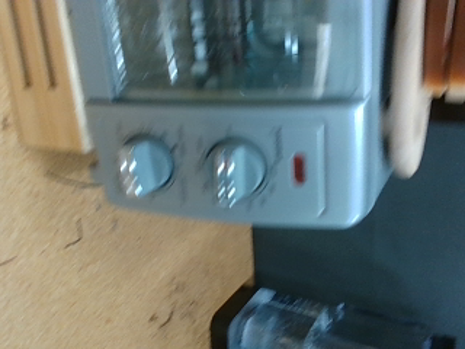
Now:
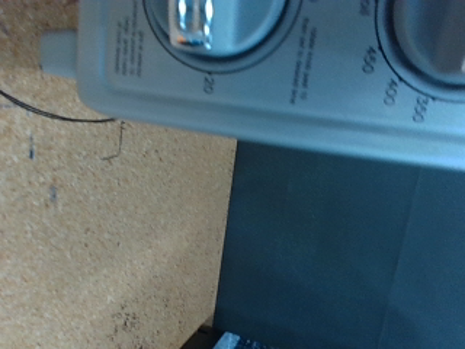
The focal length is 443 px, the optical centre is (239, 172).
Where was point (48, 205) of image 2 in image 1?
[114, 230]
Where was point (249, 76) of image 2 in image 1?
[165, 193]
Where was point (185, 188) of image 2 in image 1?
hidden
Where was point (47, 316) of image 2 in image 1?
[124, 288]
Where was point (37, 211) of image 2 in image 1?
[108, 234]
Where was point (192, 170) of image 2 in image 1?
hidden
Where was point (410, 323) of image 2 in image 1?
[392, 271]
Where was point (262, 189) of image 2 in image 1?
hidden
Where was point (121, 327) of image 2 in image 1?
[175, 291]
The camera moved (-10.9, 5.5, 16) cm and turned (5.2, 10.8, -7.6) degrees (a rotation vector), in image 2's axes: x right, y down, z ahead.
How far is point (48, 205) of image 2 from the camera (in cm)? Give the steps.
Match in image 1: (114, 230)
Lens distortion: small
Without the rotation = (114, 230) rotated by (-5.2, -10.8, 7.6) degrees = (5, 253)
Shift in y = 253 − 205 = 48 px
Pixels from centre = 253 − 172 = 81 px
Depth = (focal length × move down − pixels from centre × move ahead) / shift = (443 × 5.5 − 81 × 16) / 48 = (2436.5 − 1296) / 48 = 1140.5 / 48 = 23.8 cm
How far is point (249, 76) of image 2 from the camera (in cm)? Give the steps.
Match in image 1: (165, 193)
Lens distortion: small
Without the rotation = (165, 193) rotated by (-5.2, -10.8, 7.6) degrees = (69, 219)
Shift in x = 69 − 249 = -180 px
Pixels from centre = 69 − 239 = -170 px
Depth = (focal length × move right − pixels from centre × move ahead) / shift = (443 × (-10.9) − (-170) × 16) / (-180) = (-4828.7 − (-2720)) / (-180) = -2108.7 / (-180) = 11.7 cm
